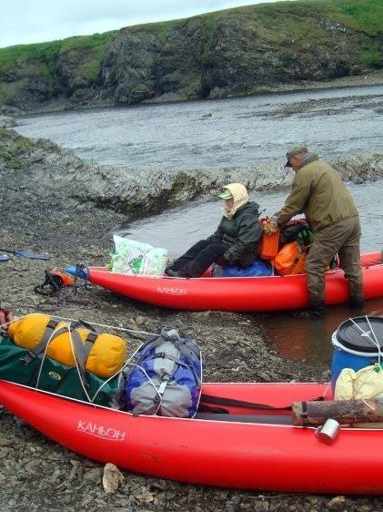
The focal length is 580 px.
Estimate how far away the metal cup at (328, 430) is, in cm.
463.3
